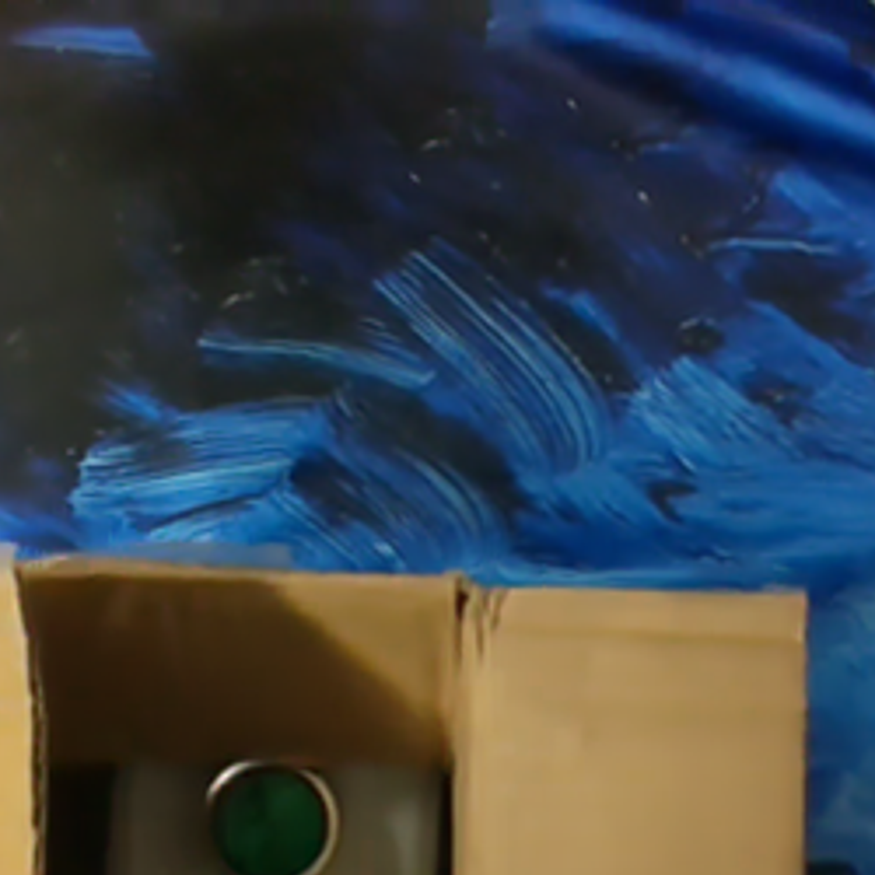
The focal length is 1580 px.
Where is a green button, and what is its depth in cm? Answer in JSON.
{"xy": [271, 803], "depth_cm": 33.1}
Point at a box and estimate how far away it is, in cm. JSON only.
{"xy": [603, 701], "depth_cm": 26.7}
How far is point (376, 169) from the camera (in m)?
0.419
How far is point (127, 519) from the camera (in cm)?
41.5
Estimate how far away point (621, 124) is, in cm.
41.8
